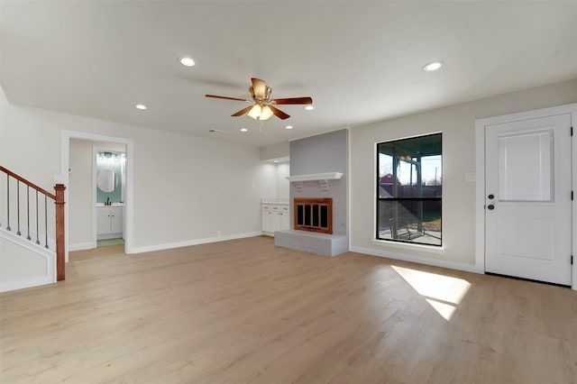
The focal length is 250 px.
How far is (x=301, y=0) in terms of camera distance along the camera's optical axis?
5.78 feet

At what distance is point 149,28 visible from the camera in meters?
2.05

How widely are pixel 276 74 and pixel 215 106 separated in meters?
1.45

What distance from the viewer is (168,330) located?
2092mm

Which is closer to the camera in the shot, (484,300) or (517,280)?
(484,300)

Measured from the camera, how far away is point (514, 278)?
335 centimetres

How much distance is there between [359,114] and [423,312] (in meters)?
3.11

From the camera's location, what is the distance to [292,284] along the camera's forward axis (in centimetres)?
318

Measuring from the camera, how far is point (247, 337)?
199cm

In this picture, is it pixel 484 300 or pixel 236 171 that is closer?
pixel 484 300

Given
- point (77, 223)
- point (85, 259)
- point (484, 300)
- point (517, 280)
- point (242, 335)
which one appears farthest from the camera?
point (77, 223)

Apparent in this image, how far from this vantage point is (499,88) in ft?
10.7

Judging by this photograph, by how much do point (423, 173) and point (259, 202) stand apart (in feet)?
14.4

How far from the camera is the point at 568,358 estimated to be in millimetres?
1738

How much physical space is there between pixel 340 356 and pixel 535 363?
1.30m

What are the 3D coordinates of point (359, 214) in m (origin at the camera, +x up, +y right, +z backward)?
(-0.44, 1.42, -5.00)

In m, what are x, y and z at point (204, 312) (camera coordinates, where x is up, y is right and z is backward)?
(-1.17, -0.82, -2.43)

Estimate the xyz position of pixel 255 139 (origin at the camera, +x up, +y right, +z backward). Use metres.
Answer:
(1.30, -0.81, -6.11)

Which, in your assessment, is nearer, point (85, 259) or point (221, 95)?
point (221, 95)

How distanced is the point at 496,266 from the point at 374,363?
9.71 ft

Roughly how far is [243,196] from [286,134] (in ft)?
7.22

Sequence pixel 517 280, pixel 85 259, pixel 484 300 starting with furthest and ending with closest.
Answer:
1. pixel 85 259
2. pixel 517 280
3. pixel 484 300

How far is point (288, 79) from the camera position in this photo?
2.93 metres
